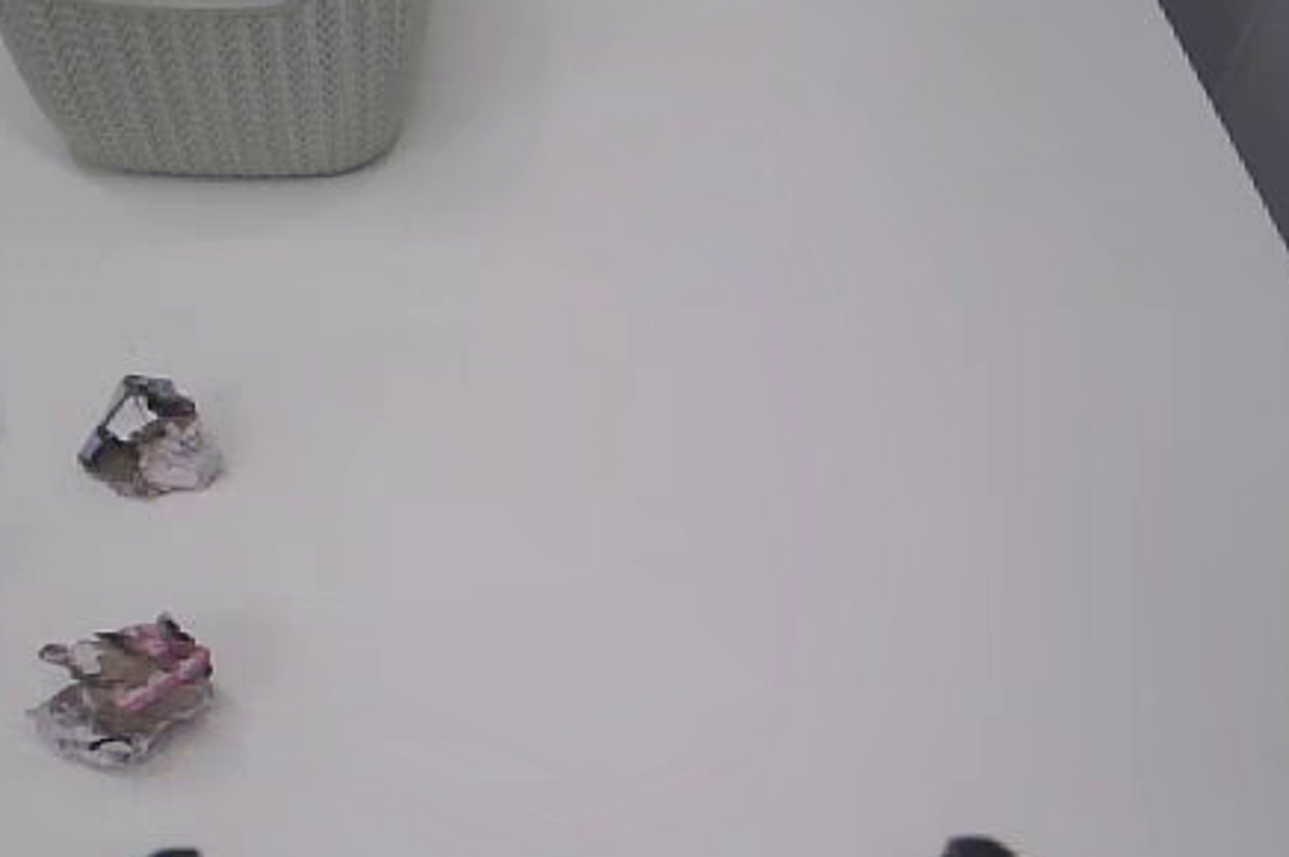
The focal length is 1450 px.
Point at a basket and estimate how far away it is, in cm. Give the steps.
Position in the image: (181, 48)
Edge pixels: (13, 53), (418, 53)
Apparent size = 418 − 13 = 405 px
True size ≈ 13.3 cm
Depth = focal length × true size / apparent size = 1450 × 13.3 / 405 = 47.6 cm
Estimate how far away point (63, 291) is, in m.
0.487
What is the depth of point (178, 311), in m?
0.483
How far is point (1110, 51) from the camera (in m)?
0.598
